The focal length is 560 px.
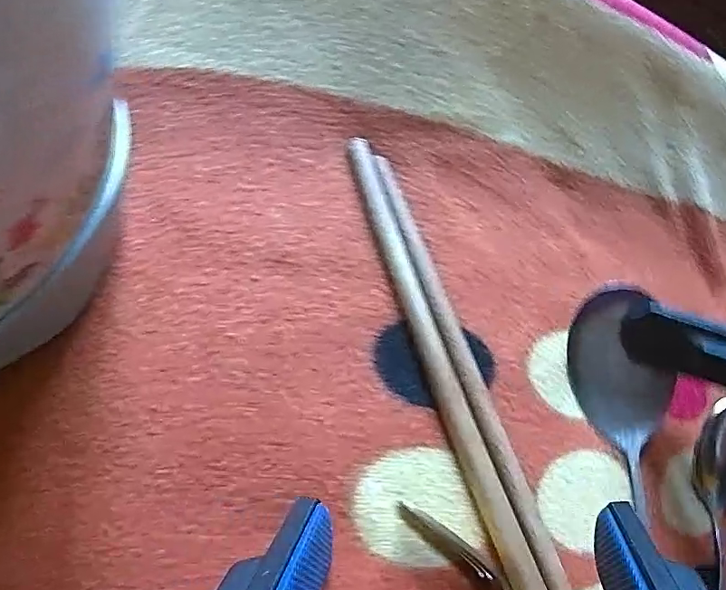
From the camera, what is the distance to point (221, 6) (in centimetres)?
16.7

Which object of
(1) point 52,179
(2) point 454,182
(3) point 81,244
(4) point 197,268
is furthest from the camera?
(2) point 454,182

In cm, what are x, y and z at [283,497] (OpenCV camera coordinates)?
(-1.9, 4.6, 12.2)

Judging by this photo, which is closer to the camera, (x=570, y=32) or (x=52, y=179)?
(x=52, y=179)

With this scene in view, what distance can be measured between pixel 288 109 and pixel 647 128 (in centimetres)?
15.6

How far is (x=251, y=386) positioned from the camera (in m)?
0.13

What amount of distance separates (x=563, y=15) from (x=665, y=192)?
0.09 m

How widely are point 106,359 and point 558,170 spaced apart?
17.1 centimetres

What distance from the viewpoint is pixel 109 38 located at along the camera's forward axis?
0.303 ft

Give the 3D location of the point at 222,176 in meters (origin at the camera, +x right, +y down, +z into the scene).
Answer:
(-0.042, -0.035, 0.158)

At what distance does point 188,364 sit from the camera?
131 millimetres

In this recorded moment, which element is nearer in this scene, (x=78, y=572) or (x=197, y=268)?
(x=78, y=572)

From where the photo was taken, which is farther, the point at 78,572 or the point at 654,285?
the point at 654,285

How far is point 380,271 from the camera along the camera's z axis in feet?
0.53

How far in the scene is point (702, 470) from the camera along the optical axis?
0.530 feet

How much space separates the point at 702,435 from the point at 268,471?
0.488ft

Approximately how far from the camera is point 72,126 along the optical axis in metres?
0.09

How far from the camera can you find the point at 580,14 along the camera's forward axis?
0.20 m

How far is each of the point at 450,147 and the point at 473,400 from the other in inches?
3.59

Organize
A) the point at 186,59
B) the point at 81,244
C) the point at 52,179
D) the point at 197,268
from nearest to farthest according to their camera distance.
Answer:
1. the point at 52,179
2. the point at 81,244
3. the point at 197,268
4. the point at 186,59

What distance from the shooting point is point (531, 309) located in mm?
174

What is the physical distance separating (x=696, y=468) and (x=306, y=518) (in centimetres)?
14.1

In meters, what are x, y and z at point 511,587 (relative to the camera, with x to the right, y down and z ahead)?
(0.037, 0.075, 0.126)
